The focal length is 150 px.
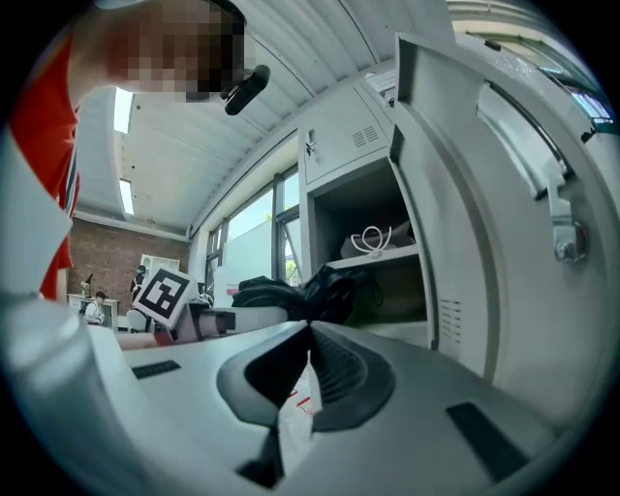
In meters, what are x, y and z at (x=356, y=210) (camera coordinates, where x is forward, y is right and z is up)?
(0.535, 0.178, 0.143)

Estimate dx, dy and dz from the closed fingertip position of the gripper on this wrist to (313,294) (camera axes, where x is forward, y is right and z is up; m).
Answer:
(0.093, 0.011, -0.013)

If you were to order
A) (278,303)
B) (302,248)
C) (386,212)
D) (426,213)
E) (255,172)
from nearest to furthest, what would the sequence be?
(278,303)
(426,213)
(302,248)
(386,212)
(255,172)

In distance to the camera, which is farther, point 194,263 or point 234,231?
point 194,263

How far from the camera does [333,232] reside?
50.4 cm

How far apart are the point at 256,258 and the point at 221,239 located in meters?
1.42

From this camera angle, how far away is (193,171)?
1813mm

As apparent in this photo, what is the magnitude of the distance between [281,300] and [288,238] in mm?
1446

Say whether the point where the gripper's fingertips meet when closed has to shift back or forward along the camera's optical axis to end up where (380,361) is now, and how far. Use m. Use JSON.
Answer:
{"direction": "back", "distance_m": 0.054}

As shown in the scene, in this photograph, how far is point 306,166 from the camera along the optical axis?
1.442 feet

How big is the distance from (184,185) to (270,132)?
189.1 centimetres

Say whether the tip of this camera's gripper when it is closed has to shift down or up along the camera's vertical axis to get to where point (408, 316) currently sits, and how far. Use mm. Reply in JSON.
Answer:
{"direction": "down", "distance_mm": 211}

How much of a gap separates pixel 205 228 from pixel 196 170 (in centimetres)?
166.7

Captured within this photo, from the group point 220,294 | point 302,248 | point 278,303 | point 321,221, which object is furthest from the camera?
point 220,294

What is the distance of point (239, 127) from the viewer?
1.36m

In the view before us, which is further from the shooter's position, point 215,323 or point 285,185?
point 285,185

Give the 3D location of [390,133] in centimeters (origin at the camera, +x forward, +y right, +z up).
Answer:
(28.0, 20.0, 28.5)

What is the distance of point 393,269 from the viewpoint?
58.1 cm

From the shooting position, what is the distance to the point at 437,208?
0.16m

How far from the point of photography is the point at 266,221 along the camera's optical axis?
73.31 inches

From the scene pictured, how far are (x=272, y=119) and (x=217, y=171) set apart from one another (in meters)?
1.25

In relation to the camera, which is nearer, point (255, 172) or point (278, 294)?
point (278, 294)

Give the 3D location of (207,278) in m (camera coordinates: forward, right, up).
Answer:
(3.043, -2.453, -0.730)

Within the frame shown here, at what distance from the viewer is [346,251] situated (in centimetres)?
48.6

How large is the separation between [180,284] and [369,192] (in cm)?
48.9

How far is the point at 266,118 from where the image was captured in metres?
1.32

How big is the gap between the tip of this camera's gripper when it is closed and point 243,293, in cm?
10.8
